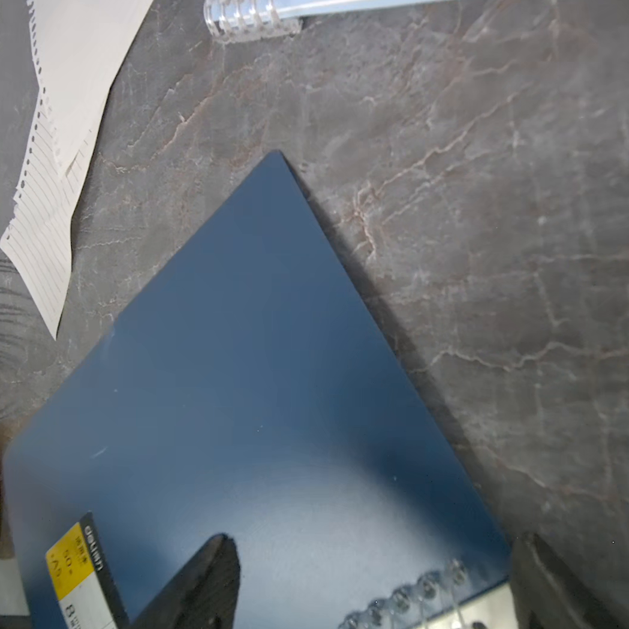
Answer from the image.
Are my fingertips within 0.6 inches of the binding near (408, 614)?
No.
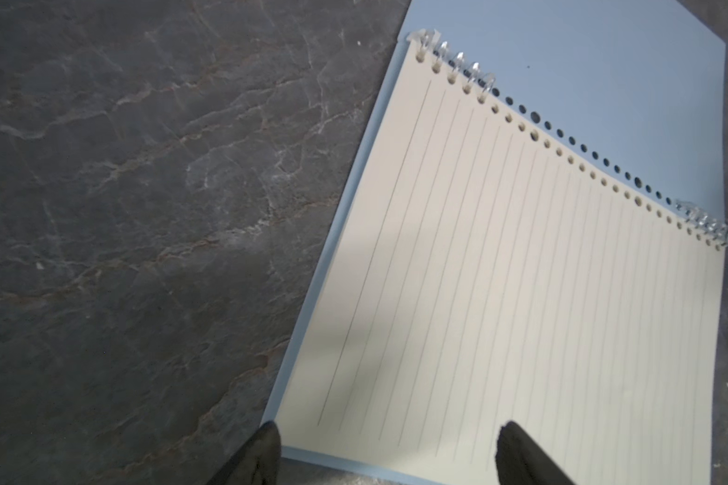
Are my fingertips within 8 inches of the light-blue notebook near (528, 286)?
Yes.
